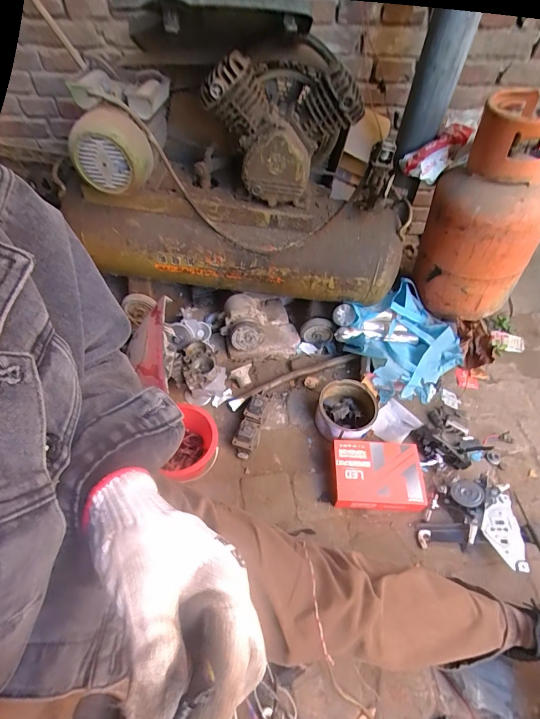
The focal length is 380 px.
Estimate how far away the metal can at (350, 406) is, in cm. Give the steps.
Edge pixels: (315, 410), (378, 410)
Actual size ≈ 16.8 cm
Size in the image = 378 - 315 = 63 px
Depth = focal length · actual size / size in the image = 380 · 16.8 / 63 = 101.3 cm
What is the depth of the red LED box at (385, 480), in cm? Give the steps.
Edge pixels: (333, 475), (423, 475)
Actual size ≈ 22.2 cm
Size in the image = 423 - 333 = 90 px
Depth = focal length · actual size / size in the image = 380 · 22.2 / 90 = 93.7 cm
